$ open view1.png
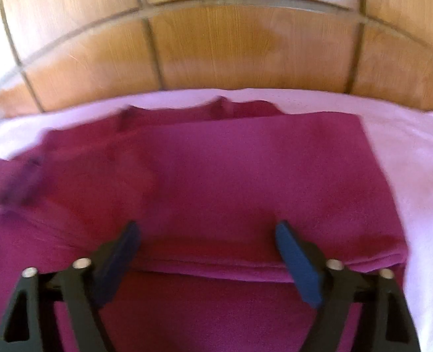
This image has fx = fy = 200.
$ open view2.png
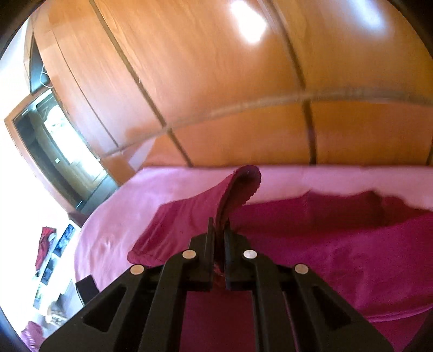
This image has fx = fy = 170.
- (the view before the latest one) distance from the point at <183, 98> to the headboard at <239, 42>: 14.4 centimetres
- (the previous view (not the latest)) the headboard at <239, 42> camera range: 29.8 centimetres
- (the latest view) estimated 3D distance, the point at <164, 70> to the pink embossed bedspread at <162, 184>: 38.3 centimetres
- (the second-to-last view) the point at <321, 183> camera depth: 14.7 centimetres
